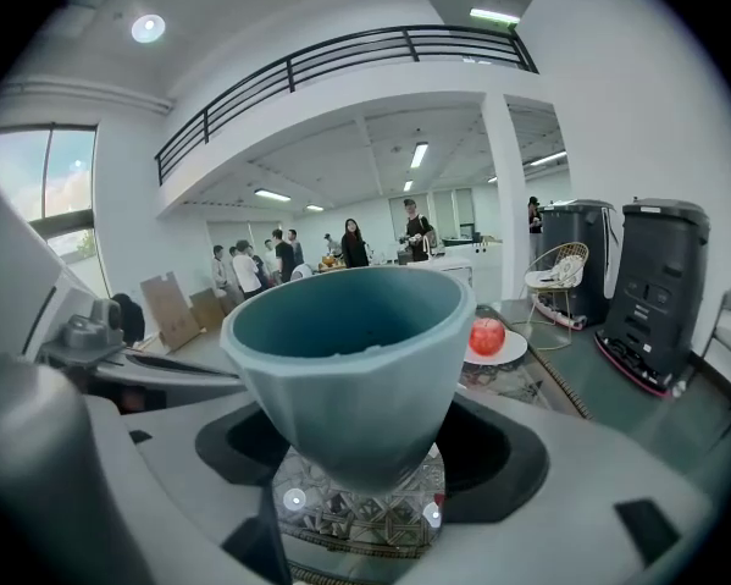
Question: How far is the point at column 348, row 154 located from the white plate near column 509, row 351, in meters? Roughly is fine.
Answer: 3.80

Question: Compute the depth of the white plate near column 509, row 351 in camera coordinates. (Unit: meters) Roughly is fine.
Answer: 0.32

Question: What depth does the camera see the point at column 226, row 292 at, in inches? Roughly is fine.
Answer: 136

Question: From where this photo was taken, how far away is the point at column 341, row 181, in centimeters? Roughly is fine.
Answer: 424

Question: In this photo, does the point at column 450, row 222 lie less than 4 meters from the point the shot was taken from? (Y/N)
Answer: N.

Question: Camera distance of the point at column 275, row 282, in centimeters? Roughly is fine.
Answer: 484

